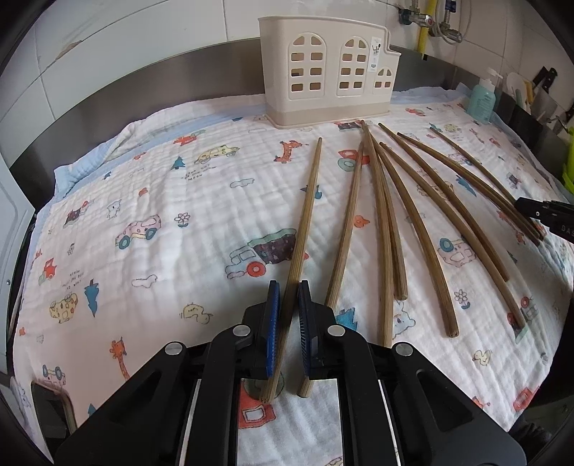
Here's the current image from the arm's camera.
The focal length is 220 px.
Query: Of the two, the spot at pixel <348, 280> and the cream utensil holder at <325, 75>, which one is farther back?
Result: the cream utensil holder at <325, 75>
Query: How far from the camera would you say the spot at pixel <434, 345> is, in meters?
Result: roughly 0.100 m
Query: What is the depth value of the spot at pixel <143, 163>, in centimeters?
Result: roughly 22.2 cm
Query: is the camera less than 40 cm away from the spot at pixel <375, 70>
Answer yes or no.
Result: yes
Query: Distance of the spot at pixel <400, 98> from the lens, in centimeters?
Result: roughly 35.3 cm
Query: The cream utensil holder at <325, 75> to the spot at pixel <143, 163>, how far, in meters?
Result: roughly 0.243 m
